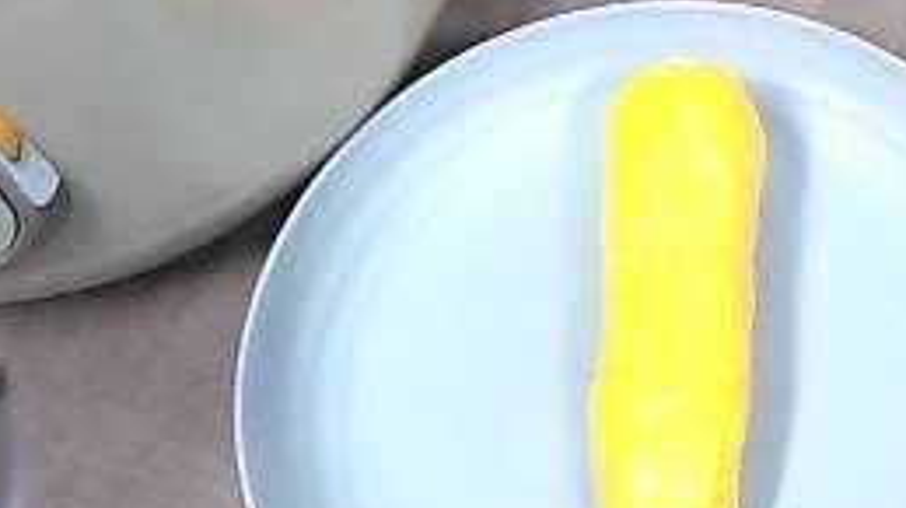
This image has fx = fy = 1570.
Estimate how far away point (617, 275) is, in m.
0.37
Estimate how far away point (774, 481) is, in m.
0.37
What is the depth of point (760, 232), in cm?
40.4
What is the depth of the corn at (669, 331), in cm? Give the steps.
Physical span ≈ 3.5 cm
Endpoints: (601, 327), (754, 337)
Span in the image = √((754 − 601)² + (337 − 327)²) = 153 px
Depth = focal length × physical span / span in the image = 1570 × 3.5 / 153 = 35.9 cm
